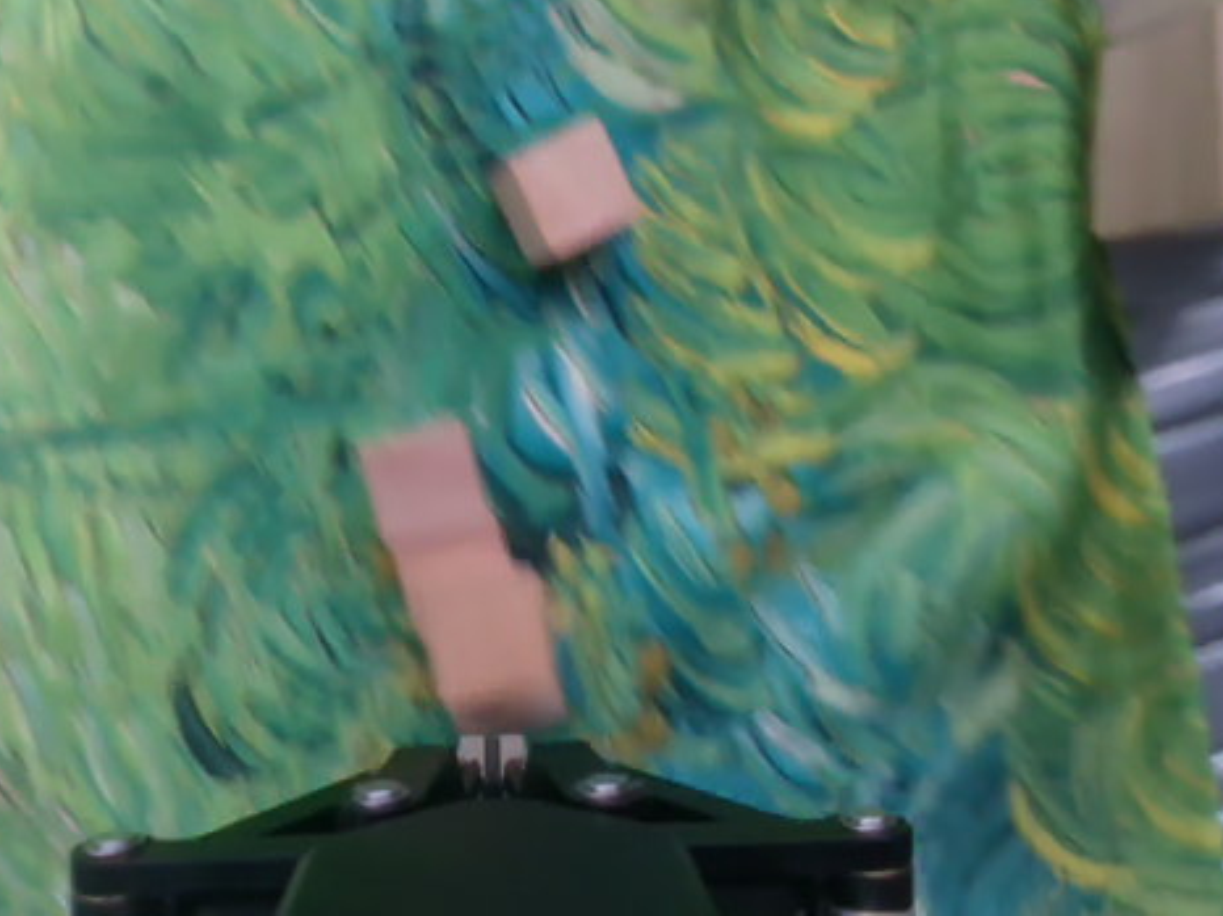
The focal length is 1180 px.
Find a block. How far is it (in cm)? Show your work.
Location: (568, 198)
Edge pixels: (511, 222), (623, 166)
Size in the image = √((623 − 511)² + (222 − 166)²) = 125 px
Real size ≈ 3.6 cm
Depth = focal length × real size ÷ size in the image = 1180 × 3.6 ÷ 125 = 34.0 cm
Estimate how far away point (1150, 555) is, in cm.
40.4
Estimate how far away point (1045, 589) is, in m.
0.395
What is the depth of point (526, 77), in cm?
35.3
